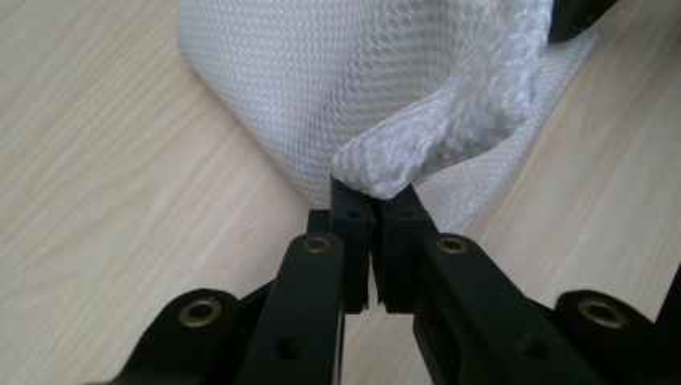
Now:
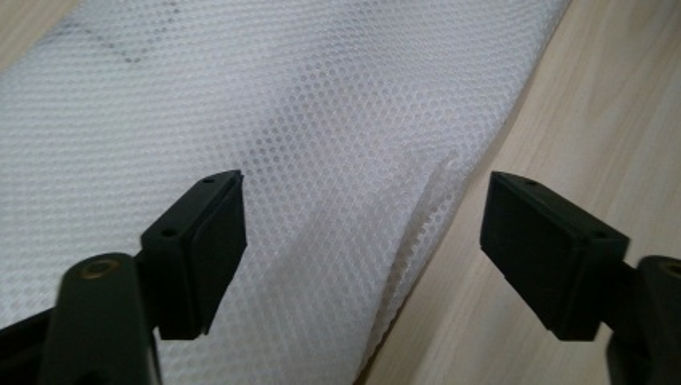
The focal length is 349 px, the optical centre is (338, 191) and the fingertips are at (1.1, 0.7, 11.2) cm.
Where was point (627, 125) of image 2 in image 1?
[612, 144]
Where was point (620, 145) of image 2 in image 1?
[606, 158]
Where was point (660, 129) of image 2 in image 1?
[640, 149]
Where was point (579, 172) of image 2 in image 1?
[571, 176]
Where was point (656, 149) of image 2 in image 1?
[636, 164]
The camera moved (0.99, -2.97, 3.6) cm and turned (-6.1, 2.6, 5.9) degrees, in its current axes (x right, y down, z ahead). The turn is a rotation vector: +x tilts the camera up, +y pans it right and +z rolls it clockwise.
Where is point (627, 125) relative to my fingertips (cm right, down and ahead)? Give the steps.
In image 1: (612, 144)
Lens distortion: small
Without the rotation = (612, 144) rotated by (6.1, -2.6, -5.9) degrees = (585, 81)
Shift in y = 81 − 125 = -44 px
Pixels from centre = 81 − 191 = -110 px
Depth = (focal length × move down − pixels from centre × move ahead) ÷ shift = (349 × (-2.97) − (-110) × 3.6) ÷ (-44) = (-1036.53 − (-396)) ÷ (-44) = -640.53 ÷ (-44) = 14.6 cm
Right of the camera = (x − centre x) × depth ÷ focal length = (627 − 338) × 14.6 ÷ 349 = 12.1 cm
Down from the camera = (y − centre y) × depth ÷ focal length = (125 − 191) × 14.6 ÷ 349 = -2.8 cm
From the fingertips = (right, down, depth) − fingertips = (12.1, -2.8, 14.6) − (1.1, 0.7, 11.2) = (11.0, -3.5, 3.4) cm
Would the fingertips close on that exact spot? no
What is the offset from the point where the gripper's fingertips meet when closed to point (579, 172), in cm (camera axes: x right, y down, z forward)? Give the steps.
In image 1: (571, 176)
Lens distortion: small
Without the rotation = (571, 176) rotated by (6.1, -2.6, -5.9) degrees = (547, 117)
Shift in y = 117 − 172 = -55 px
Pixels from centre = 117 − 191 = -74 px
Depth = (focal length × move down − pixels from centre × move ahead) ÷ shift = (349 × (-2.97) − (-74) × 3.6) ÷ (-55) = (-1036.53 − (-266.4)) ÷ (-55) = -770.13 ÷ (-55) = 14.0 cm
Right of the camera = (x − centre x) × depth ÷ focal length = (579 − 338) × 14.0 ÷ 349 = 9.7 cm
Down from the camera = (y − centre y) × depth ÷ focal length = (172 − 191) × 14.0 ÷ 349 = -0.8 cm
From the fingertips = (right, down, depth) − fingertips = (9.7, -0.8, 14.0) − (1.1, 0.7, 11.2) = (8.6, -1.5, 2.8) cm
Would the fingertips close on that exact spot? no
